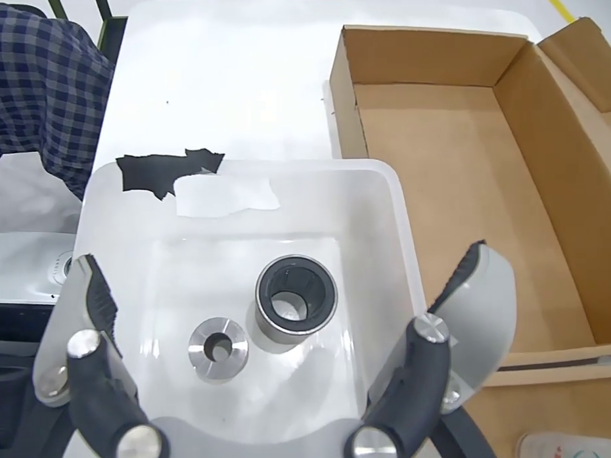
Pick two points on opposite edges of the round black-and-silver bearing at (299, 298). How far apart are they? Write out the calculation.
Actual span ≈ 5.1 cm
Opposite edges: (256, 301), (337, 296)
Span in pixels = √((337 − 256)² + (301 − 296)²) = 81 px
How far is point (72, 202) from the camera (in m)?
0.945
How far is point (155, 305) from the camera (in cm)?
26.3
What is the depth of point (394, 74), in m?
0.356
